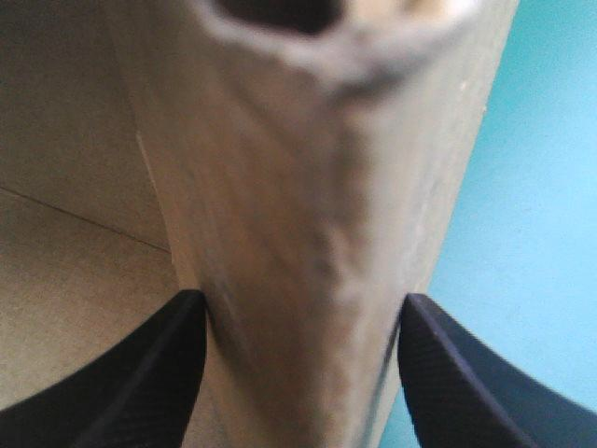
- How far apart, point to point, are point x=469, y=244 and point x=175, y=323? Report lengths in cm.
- 18 centimetres
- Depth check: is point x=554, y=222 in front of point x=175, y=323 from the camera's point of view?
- No
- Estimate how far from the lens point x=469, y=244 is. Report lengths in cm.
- 23 centimetres
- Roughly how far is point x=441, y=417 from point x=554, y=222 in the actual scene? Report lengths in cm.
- 18 centimetres
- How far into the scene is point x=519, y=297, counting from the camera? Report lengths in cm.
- 22 centimetres
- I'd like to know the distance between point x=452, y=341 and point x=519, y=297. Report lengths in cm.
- 15 centimetres
